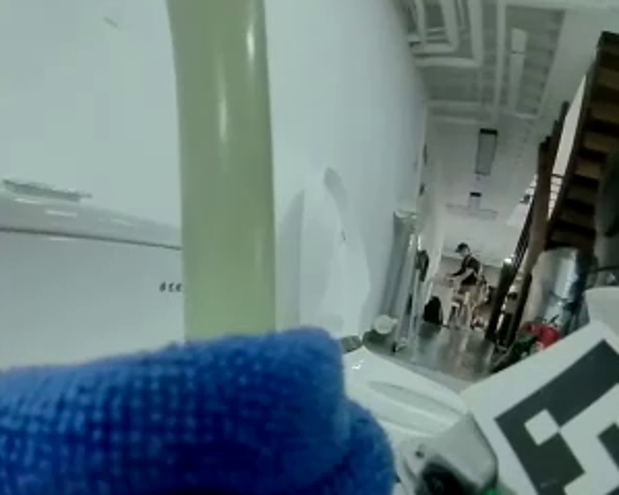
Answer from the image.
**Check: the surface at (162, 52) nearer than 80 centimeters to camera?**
yes

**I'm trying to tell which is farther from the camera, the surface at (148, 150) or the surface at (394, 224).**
surface at (394, 224)

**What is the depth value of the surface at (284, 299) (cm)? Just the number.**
94.7

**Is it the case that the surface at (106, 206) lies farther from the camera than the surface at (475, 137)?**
no

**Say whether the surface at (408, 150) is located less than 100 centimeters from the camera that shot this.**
no

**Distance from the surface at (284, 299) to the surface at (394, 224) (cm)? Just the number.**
172.4

